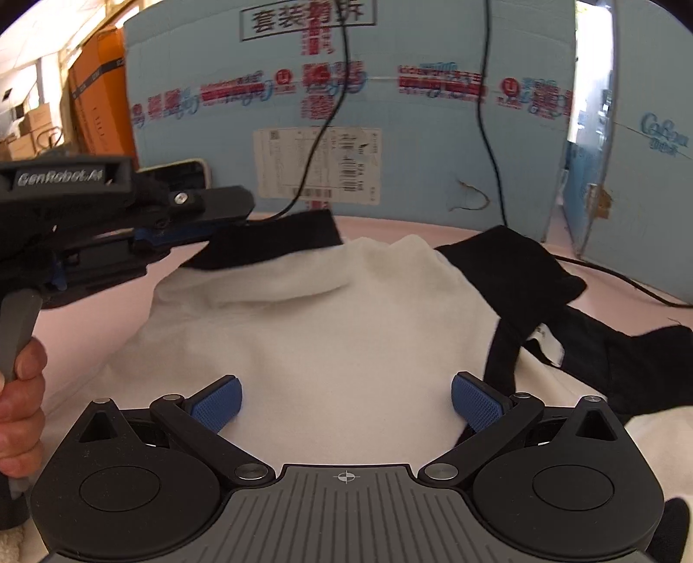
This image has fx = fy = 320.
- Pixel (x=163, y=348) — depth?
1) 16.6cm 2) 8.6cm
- 1) 16.6cm
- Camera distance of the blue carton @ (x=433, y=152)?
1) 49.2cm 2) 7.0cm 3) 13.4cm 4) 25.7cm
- 4) 25.7cm
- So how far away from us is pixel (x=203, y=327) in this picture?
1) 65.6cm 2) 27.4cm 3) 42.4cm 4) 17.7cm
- 4) 17.7cm
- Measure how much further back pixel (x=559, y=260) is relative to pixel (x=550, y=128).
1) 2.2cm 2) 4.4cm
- 2) 4.4cm
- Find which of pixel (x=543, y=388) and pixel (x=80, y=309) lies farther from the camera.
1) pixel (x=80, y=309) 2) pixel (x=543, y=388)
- 1) pixel (x=80, y=309)
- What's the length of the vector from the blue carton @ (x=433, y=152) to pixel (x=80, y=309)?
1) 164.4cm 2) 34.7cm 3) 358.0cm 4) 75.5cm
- 2) 34.7cm
